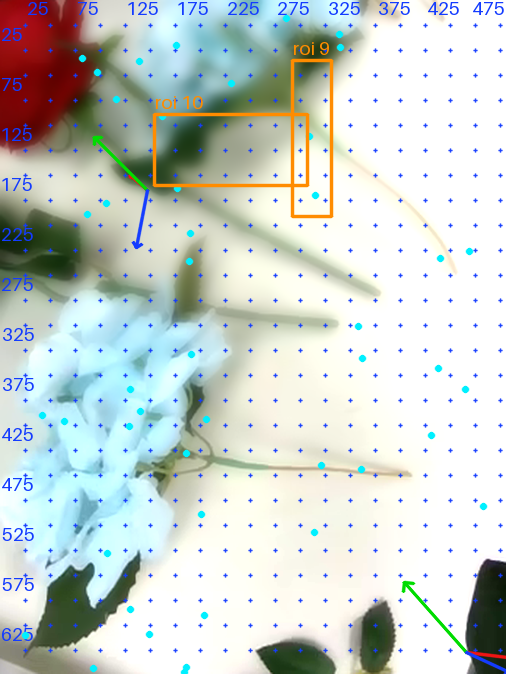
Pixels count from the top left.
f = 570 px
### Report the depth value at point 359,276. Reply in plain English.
In camera coordinates, point 359,276 has a depth of 419 millimetres.

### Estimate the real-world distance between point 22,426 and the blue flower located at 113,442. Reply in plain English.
The straight-line distance between point 22,426 and the blue flower located at 113,442 is 133 millimetres.

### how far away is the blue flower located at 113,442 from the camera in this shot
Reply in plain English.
From the viewpoint of this photo, the blue flower located at 113,442 is 227 millimetres away.

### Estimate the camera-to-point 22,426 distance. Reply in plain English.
From the viewpoint of this photo, point 22,426 is 333 millimetres away.

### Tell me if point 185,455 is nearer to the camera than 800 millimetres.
yes

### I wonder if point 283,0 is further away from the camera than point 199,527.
no

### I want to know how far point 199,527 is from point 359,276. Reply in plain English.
The real-world distance between point 199,527 and point 359,276 is approximately 205 millimetres.

